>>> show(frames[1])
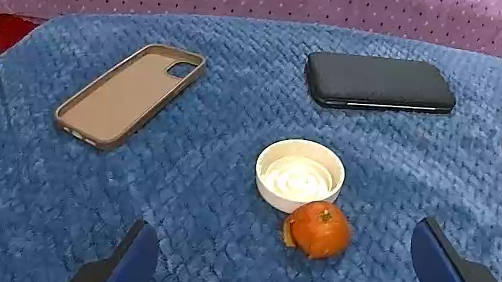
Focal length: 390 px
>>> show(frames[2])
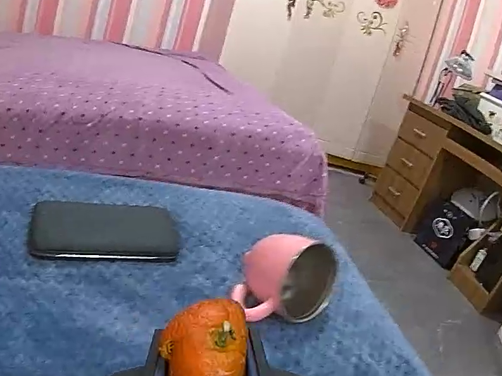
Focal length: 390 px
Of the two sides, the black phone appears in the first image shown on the right.
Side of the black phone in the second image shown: left.
